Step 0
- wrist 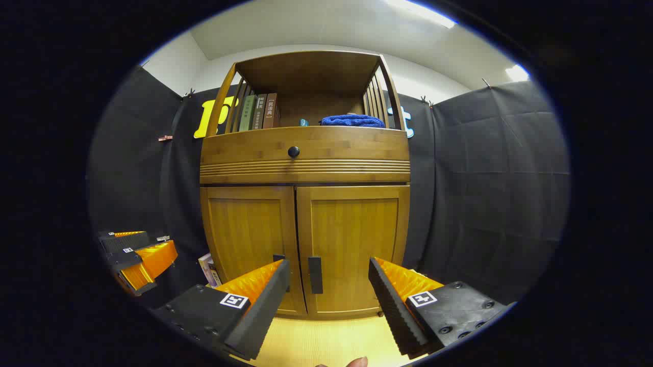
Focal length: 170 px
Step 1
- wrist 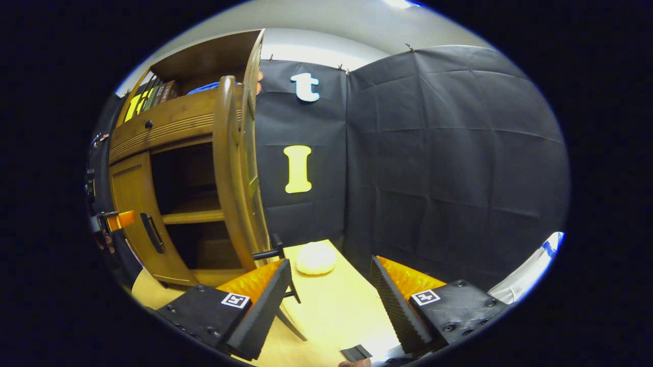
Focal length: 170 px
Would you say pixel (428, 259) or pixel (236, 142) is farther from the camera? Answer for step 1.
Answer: pixel (428, 259)
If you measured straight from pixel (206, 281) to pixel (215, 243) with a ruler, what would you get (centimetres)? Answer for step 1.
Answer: 30.7
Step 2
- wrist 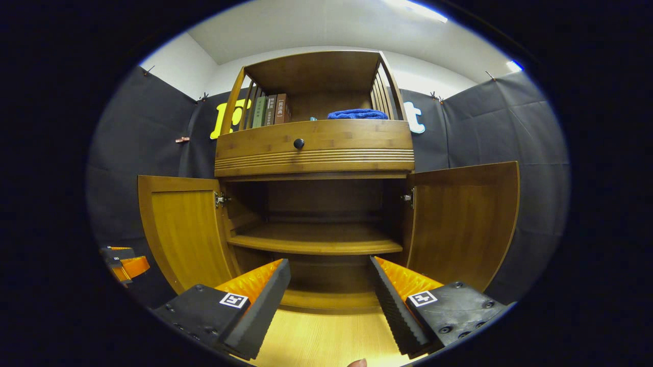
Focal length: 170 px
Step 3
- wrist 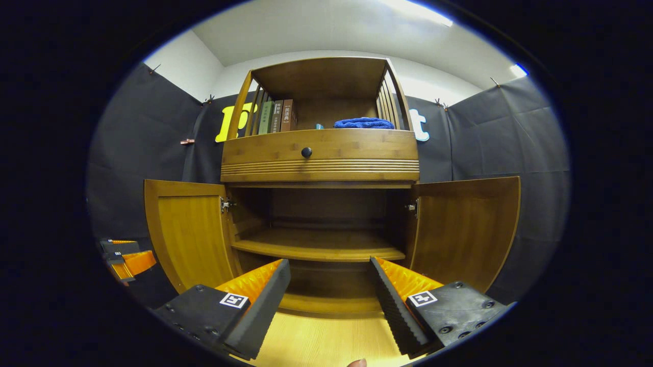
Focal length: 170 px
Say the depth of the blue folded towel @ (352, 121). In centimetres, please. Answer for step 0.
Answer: 44.8
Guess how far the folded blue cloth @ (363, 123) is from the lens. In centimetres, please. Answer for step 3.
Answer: 47.1
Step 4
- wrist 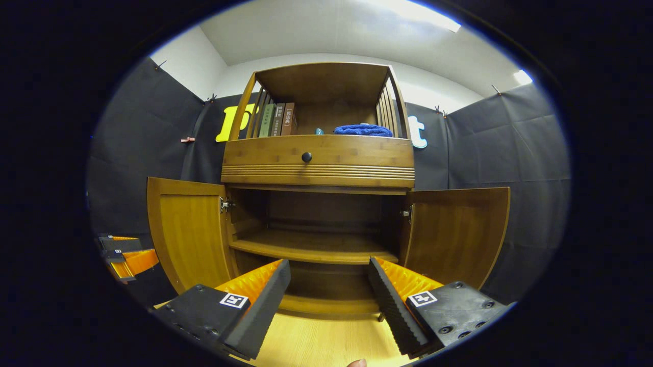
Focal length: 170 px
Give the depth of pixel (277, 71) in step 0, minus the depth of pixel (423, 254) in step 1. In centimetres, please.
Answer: -18.9
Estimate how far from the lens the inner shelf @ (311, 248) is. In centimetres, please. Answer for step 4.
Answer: 49.6
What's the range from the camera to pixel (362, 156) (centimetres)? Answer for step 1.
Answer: 103.0
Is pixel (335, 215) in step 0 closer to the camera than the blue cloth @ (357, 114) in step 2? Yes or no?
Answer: Yes
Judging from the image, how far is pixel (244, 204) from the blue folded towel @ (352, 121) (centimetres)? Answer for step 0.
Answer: 39.4
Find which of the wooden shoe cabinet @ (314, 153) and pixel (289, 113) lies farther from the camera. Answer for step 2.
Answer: pixel (289, 113)
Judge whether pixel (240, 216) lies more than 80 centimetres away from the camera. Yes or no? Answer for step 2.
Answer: No
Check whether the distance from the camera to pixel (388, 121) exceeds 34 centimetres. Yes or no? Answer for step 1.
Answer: Yes
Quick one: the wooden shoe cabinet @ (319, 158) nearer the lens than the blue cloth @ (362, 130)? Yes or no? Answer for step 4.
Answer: Yes
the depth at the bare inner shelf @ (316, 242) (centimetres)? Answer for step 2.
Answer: 47.1
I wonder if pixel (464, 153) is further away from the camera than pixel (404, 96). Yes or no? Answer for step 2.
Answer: No
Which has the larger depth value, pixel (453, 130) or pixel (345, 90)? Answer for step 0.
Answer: pixel (453, 130)
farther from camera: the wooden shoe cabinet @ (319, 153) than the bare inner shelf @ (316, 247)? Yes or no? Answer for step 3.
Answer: No
